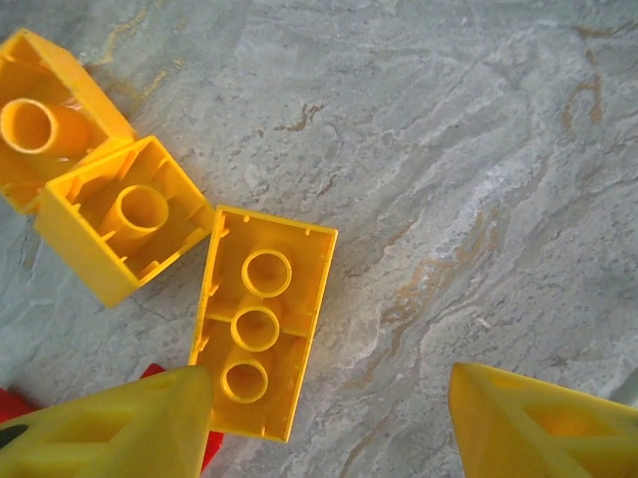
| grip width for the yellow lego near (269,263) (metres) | 0.031 |
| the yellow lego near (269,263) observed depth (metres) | 0.107 |
